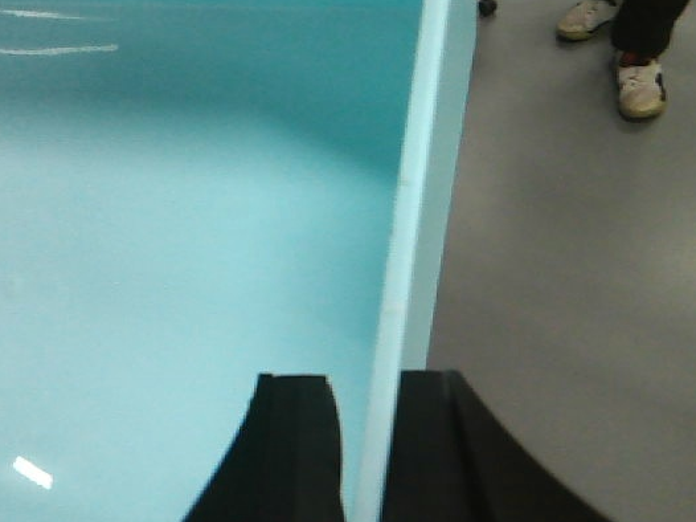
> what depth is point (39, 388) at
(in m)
Close to 0.218 metres.
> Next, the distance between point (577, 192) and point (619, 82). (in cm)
Roughly 39.8 centimetres.
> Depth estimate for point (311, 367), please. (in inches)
8.4 inches from the camera.
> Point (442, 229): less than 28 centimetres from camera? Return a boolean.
true
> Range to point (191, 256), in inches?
That's 8.5 inches.
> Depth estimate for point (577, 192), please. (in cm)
137.7 centimetres or so.
